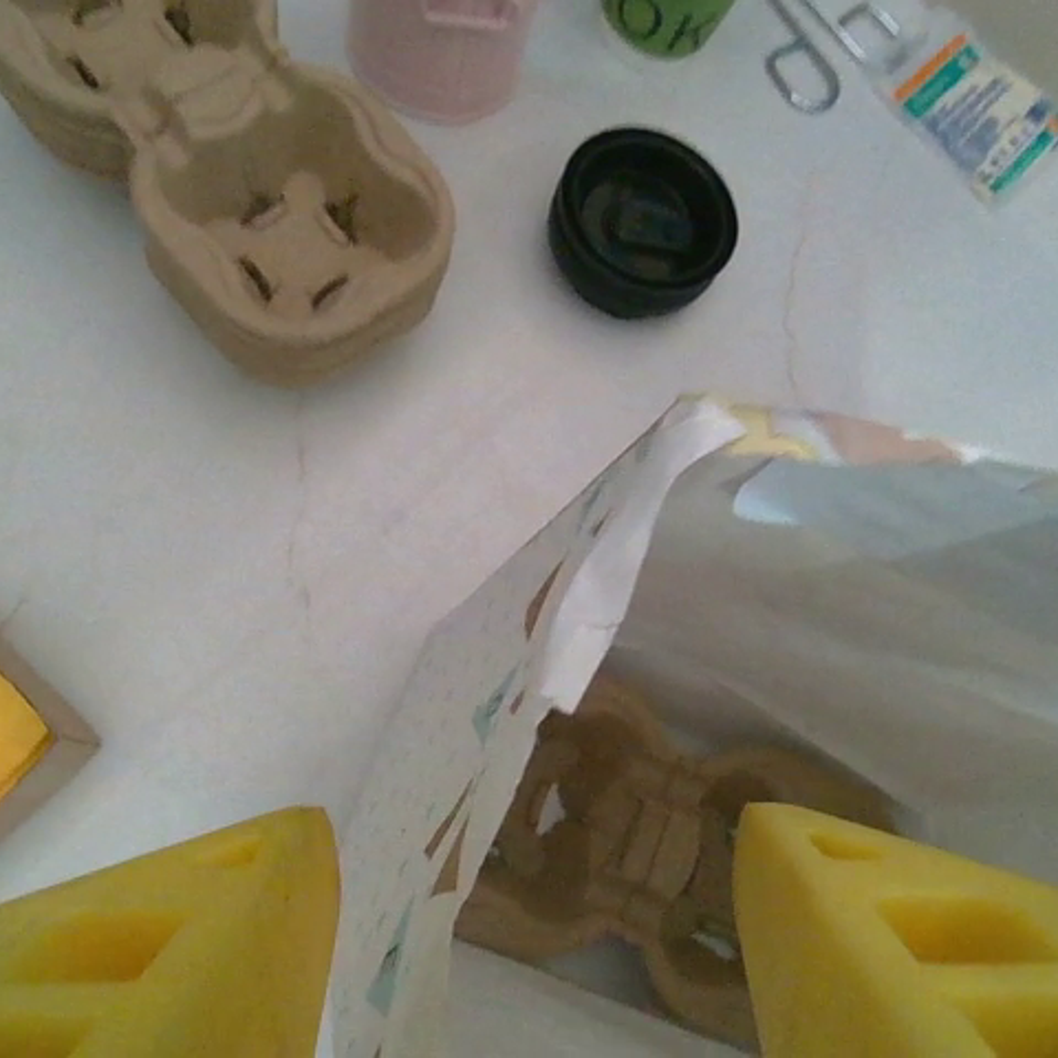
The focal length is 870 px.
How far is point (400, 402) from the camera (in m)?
0.398
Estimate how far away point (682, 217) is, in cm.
43.5
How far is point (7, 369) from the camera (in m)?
0.360
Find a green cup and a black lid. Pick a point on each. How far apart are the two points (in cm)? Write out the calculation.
Green cup: at (688, 34), depth ≈ 46.0 cm
Black lid: at (644, 225), depth ≈ 42.6 cm
Difference across the image ≈ 11.9 cm
Depth difference = 46.0 − 42.6 = 3.4 cm
Straight-line distance = √(difference across the image² + depth difference²) = √(11.9² + 3.4²) = 12.4 cm
